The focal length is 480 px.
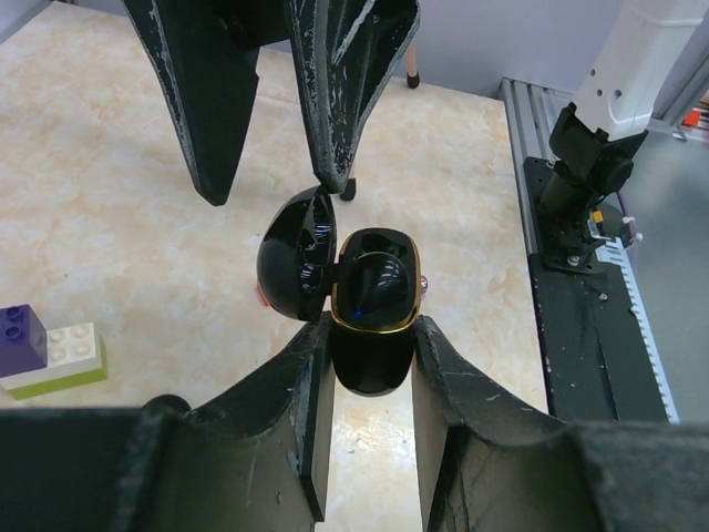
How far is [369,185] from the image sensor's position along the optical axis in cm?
58.6

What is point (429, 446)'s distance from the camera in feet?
0.313

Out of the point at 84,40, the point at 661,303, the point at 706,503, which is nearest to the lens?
the point at 706,503

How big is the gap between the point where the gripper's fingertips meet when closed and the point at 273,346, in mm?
300

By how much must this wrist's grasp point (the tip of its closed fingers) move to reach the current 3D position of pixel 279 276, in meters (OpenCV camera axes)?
(-0.025, -0.017, -0.020)

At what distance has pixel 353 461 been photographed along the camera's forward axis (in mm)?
382

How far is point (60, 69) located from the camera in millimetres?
629

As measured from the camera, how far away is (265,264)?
131mm

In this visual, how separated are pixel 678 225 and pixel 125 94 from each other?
75.1cm

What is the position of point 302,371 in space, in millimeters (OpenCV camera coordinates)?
(-10, 21, 96)

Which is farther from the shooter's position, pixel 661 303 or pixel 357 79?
pixel 661 303

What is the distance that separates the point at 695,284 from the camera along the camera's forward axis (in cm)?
56.4

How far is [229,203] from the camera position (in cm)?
53.1

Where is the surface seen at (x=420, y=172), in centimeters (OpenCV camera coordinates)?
(8.5, -12.1, 61.8)

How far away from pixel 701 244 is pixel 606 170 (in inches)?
9.49

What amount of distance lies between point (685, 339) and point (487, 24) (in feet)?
1.765

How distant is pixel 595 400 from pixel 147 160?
0.538 metres

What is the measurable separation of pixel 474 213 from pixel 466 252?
0.221ft

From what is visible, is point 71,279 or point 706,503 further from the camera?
point 71,279

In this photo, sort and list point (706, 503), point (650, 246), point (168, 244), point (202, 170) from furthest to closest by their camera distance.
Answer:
point (650, 246) → point (168, 244) → point (202, 170) → point (706, 503)

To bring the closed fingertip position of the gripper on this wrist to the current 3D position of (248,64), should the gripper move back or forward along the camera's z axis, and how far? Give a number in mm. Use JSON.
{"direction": "forward", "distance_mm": 35}

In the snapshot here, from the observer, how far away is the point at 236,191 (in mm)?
544

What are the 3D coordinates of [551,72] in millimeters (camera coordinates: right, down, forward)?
(331, -326, 790)

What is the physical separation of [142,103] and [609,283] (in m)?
0.611

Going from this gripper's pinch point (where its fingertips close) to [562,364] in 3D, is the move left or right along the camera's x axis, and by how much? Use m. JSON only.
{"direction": "right", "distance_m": 0.200}

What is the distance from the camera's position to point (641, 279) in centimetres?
55.4

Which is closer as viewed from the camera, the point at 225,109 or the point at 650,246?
the point at 225,109
